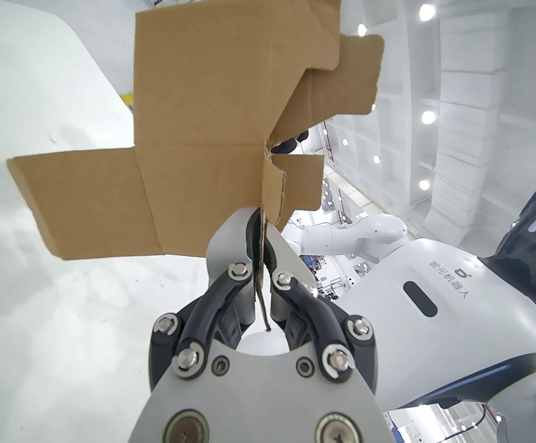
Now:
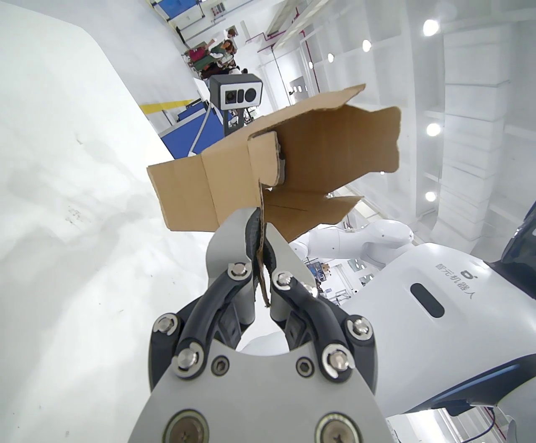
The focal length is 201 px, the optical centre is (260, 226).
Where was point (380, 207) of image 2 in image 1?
[374, 195]
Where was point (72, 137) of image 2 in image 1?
[44, 136]
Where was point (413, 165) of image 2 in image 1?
[407, 154]
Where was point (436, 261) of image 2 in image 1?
[430, 259]
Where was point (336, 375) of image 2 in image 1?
on the gripper
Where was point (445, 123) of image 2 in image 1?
[440, 111]
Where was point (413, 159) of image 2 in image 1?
[407, 147]
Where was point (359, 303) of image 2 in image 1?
[351, 301]
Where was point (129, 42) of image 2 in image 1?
[114, 27]
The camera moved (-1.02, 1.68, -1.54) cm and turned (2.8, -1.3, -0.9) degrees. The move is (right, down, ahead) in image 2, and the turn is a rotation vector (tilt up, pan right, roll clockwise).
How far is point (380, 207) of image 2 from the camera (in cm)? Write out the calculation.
In image 1: (374, 195)
Lens distortion: small
Without the rotation = (374, 195) rotated by (-2.8, 1.3, 0.9) degrees = (380, 206)
Disparity in y = 206 - 207 = -1 px, too small to triangulate
Depth ≈ 602.2 cm
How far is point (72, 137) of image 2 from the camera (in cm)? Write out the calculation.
In image 1: (44, 136)
Lens distortion: too large to triangulate
Depth ≈ 28.5 cm
